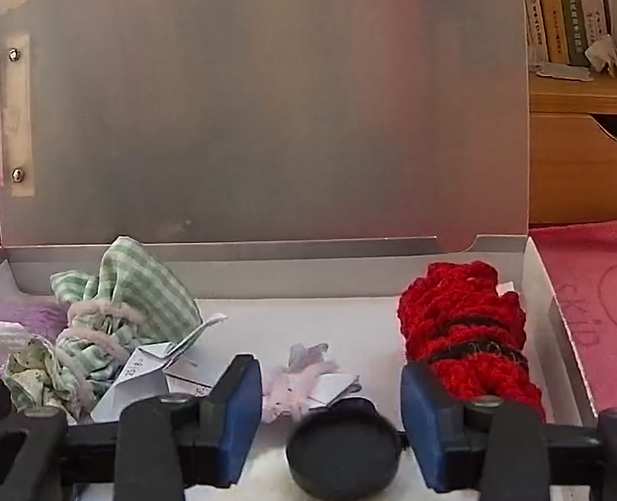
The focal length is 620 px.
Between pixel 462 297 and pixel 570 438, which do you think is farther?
pixel 462 297

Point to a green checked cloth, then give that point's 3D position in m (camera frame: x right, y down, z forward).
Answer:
(127, 302), at (-0.075, 0.022, 0.250)

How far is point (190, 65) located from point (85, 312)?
0.153 meters

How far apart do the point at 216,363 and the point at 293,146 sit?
0.399 feet

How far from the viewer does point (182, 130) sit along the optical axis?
0.333m

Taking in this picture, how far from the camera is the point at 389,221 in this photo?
0.319 metres

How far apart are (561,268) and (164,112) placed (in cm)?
24.0

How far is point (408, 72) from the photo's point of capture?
30.3 cm

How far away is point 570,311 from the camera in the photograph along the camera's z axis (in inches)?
11.47

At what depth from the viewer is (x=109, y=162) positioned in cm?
34.1

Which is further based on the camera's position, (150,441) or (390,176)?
(390,176)

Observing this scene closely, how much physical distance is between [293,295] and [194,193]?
82 mm

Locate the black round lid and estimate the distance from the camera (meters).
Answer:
[342, 459], 0.205 meters

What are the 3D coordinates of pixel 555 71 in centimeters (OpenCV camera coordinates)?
(15.5, -11.2, 35.5)

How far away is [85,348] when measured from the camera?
235mm

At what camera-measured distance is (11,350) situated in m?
0.233

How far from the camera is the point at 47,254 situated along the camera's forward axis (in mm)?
326

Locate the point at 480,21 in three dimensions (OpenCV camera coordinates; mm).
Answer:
(86, -115, 287)

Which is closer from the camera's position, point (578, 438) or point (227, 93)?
point (578, 438)
